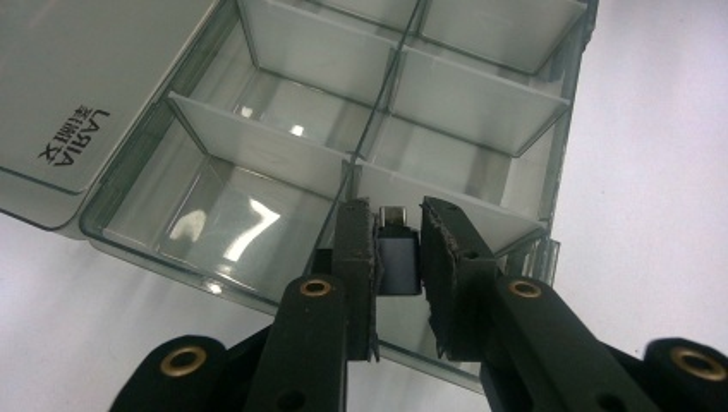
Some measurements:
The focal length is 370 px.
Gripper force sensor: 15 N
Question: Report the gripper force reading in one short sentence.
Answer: The gripper force sensor reads 15 N.

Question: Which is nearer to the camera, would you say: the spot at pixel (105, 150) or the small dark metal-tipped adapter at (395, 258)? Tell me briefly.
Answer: The small dark metal-tipped adapter at (395, 258) is in front.

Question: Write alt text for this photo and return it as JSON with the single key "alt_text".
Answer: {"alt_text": "A black robotic gripper holds a small dark piece with a metal tip over an open, clear plastic box with compartments on a white surface."}

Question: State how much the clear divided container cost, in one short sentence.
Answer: I can't tell from the photo what the container cost.

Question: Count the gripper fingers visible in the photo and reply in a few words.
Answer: Two gripper fingers

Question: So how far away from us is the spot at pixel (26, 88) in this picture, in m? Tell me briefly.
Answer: About 0.150 meters from the camera.

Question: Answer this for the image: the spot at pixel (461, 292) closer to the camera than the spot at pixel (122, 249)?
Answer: Yep

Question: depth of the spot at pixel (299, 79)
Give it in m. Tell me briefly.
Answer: Around 0.169 meters.

